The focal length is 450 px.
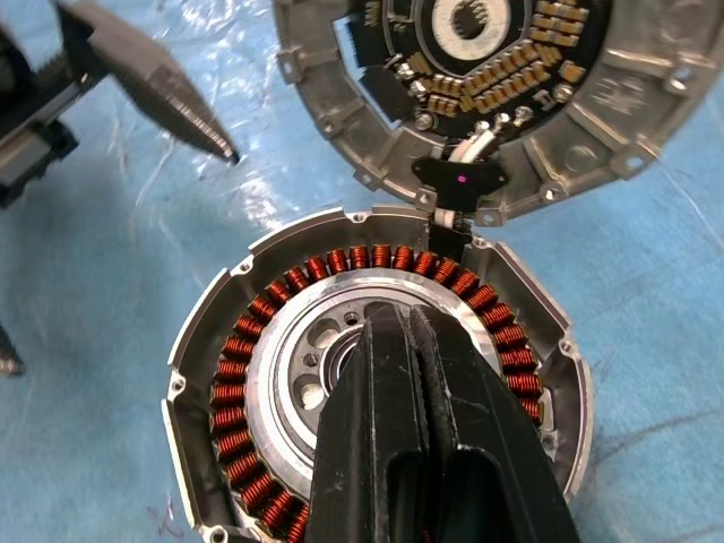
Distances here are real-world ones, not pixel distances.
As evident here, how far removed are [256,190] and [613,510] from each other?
149 millimetres

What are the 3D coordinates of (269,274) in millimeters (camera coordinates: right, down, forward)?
(-23, 0, 118)

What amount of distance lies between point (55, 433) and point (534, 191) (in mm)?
144

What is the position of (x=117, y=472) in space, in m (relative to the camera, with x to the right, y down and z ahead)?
(-0.064, 0.053, 0.119)

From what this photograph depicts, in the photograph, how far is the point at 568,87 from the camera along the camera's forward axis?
0.284 ft

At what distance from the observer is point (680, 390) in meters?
0.112

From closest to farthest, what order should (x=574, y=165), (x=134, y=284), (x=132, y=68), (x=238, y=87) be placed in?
1. (x=574, y=165)
2. (x=132, y=68)
3. (x=134, y=284)
4. (x=238, y=87)

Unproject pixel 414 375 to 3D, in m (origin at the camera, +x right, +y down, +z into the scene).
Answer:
(0.009, 0.015, 0.069)

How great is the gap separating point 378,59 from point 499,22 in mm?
27

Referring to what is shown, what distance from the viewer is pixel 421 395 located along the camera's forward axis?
0.216 ft

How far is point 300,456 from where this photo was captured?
9.6cm

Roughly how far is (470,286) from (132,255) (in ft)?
0.400

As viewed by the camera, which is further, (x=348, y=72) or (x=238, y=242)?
(x=238, y=242)

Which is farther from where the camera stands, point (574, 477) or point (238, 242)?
point (238, 242)

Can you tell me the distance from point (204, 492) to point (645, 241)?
0.460ft

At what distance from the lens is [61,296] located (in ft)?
0.512

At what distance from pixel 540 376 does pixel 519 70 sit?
2.67 inches

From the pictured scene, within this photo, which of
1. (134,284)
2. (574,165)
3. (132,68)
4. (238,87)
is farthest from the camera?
(238,87)

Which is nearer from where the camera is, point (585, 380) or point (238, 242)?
point (585, 380)

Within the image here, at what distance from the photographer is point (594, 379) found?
116 mm

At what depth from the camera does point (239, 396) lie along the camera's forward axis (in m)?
0.105

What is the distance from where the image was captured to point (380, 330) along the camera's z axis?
80 mm

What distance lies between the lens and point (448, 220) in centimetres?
11.3
